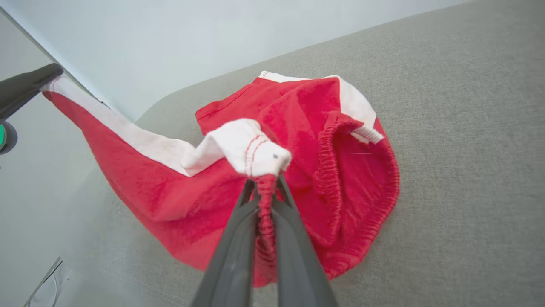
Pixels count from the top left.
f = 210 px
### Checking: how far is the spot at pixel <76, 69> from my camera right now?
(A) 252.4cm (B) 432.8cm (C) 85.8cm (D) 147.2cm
C

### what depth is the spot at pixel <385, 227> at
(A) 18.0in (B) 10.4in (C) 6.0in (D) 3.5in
C

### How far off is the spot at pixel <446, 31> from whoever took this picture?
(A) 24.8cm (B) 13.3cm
A

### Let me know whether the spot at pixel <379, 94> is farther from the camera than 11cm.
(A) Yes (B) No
A

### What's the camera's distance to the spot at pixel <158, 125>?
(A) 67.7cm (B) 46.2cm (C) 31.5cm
B

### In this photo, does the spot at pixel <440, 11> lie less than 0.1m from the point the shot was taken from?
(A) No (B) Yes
A

